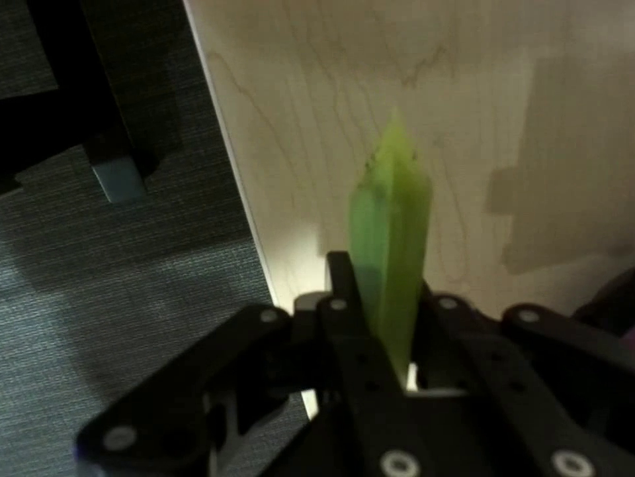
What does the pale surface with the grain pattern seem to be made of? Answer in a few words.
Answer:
Light wood or wood laminate
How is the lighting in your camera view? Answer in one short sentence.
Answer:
The scene is dimly lit, with shadows across the floor and the pale surface.
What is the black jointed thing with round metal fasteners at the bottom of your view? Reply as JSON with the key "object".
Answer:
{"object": "gripper"}
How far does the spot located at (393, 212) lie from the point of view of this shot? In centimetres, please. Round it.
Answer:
Approximately 13 cm
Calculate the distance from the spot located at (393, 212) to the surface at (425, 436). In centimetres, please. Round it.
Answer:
Approximately 6 cm
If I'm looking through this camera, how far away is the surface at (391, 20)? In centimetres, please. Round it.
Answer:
Approximately 20 cm
